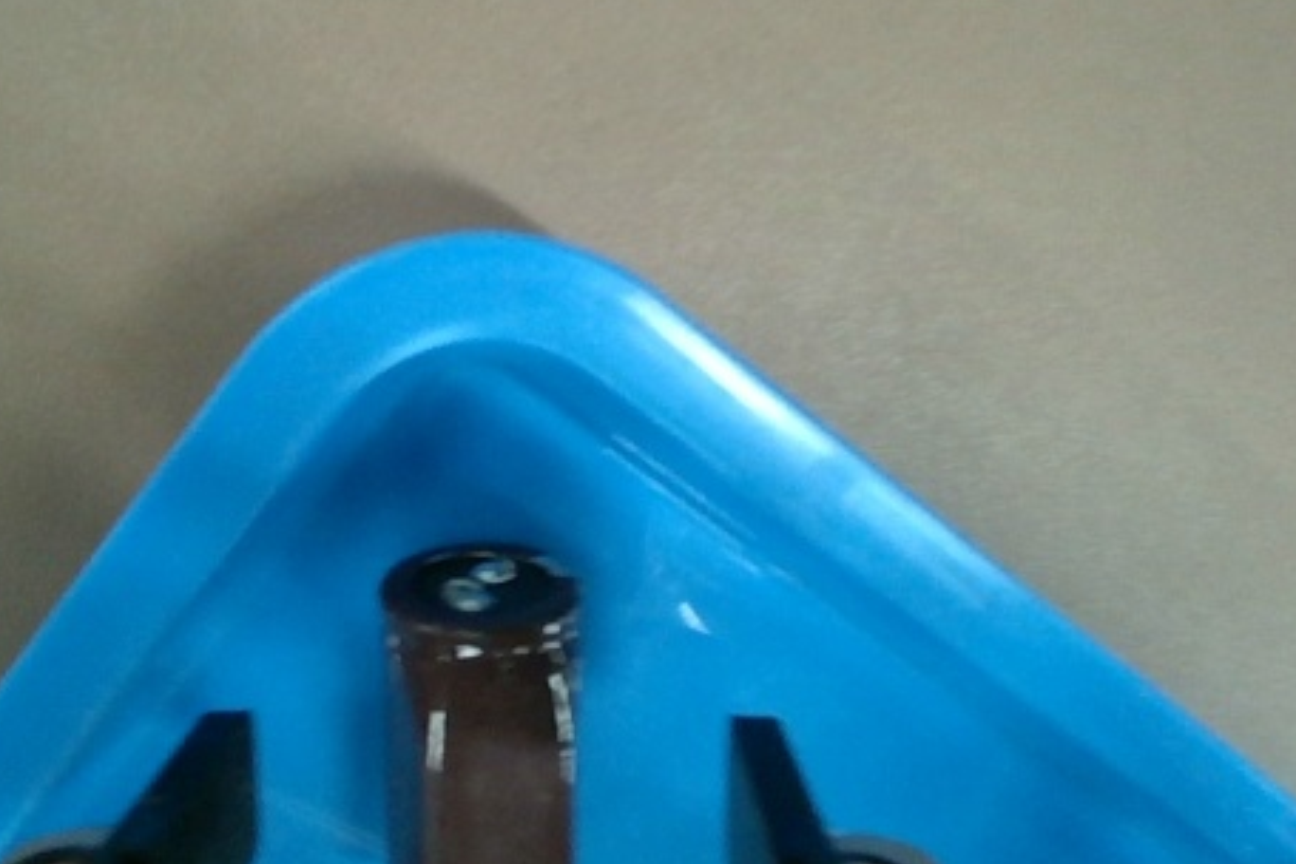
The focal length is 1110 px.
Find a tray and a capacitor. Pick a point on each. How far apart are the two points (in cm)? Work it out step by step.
Tray: at (834, 473), depth: about 14.6 cm
Capacitor: at (481, 768), depth: about 15.3 cm
Difference across the image: about 6.3 cm
Depth difference = 15.3 - 14.6 = 0.7 cm
Total distance = sqrt(difference across the image^2 + depth difference^2) = sqrt(6.3^2 + 0.7^2) = 6.3 cm
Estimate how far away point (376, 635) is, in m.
0.176
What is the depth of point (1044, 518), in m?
0.192
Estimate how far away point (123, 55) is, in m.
0.151
